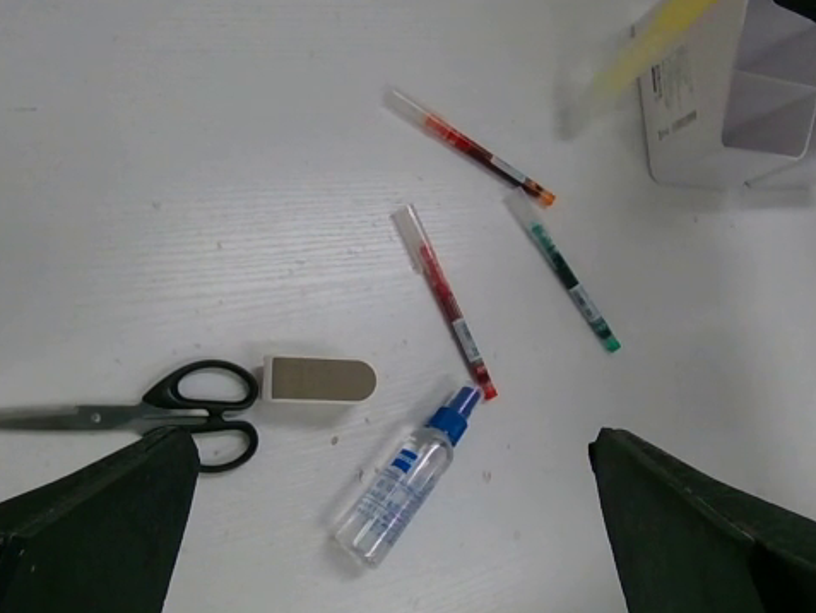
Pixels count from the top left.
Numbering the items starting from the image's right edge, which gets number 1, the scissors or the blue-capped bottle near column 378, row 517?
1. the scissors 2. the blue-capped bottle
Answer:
2.
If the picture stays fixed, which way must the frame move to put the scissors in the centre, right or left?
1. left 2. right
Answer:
1.
